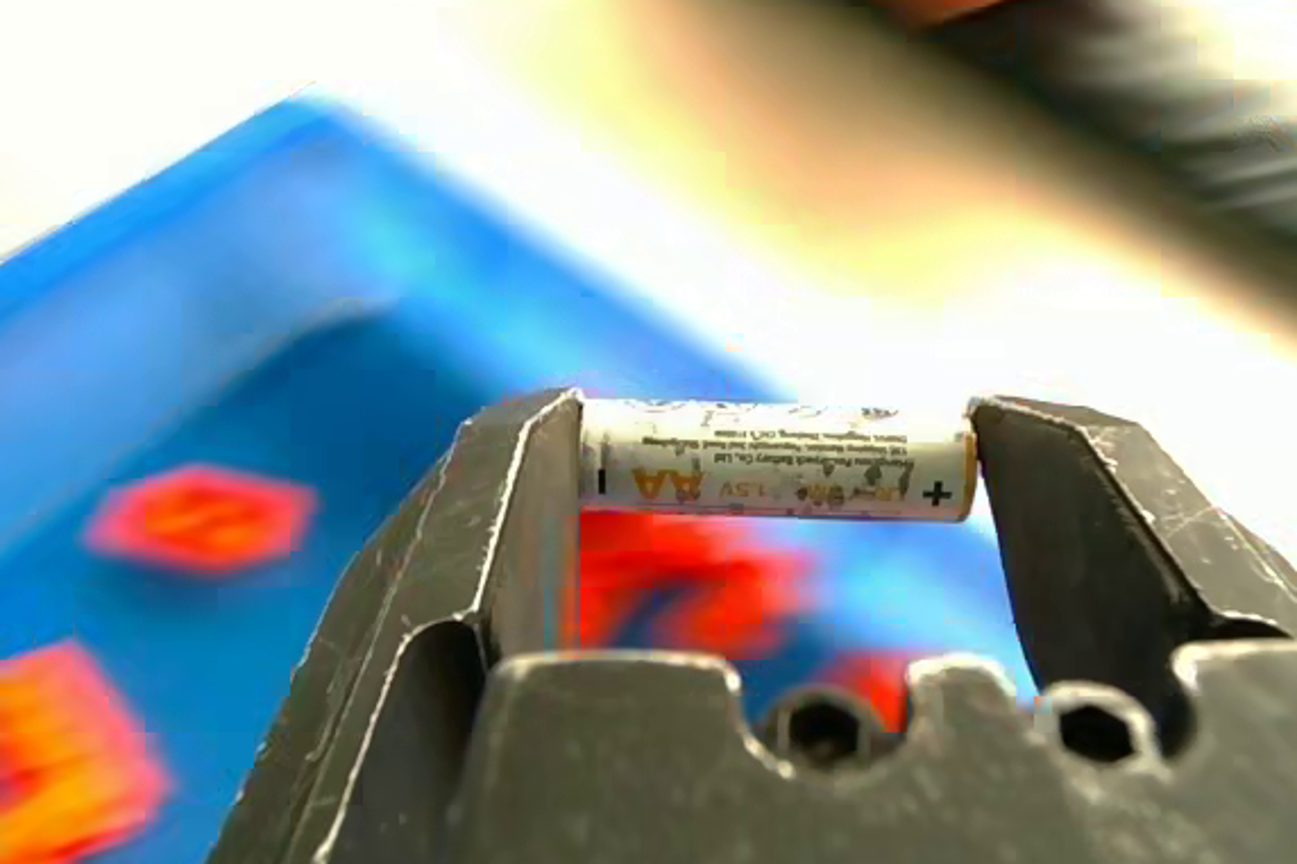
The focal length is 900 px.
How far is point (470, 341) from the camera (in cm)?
23.3
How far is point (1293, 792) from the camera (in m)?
0.050
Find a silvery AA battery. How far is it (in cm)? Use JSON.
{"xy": [778, 481], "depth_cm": 10.5}
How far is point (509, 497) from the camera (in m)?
0.073
